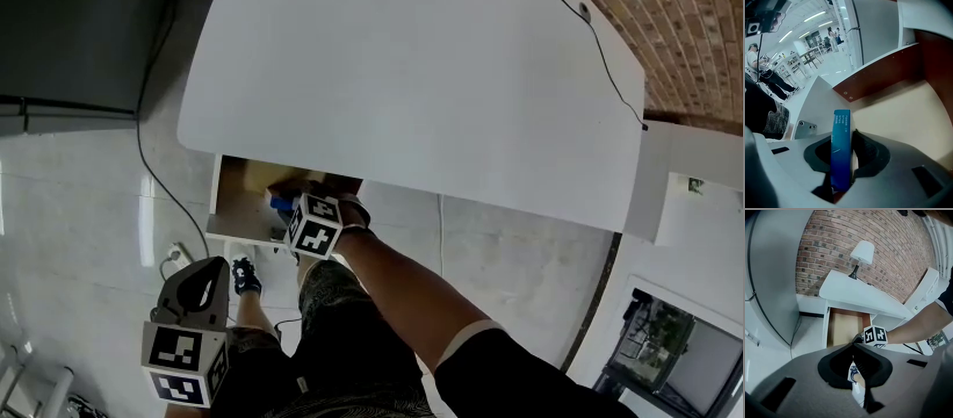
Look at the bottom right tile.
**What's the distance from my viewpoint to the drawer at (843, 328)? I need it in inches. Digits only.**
17.0

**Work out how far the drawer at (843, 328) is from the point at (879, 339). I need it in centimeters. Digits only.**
28.4

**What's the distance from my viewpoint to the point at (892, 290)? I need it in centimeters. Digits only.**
95.8

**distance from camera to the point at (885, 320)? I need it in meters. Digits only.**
0.854

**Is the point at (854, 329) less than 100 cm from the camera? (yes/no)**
yes

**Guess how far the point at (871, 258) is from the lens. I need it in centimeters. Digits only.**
41.7

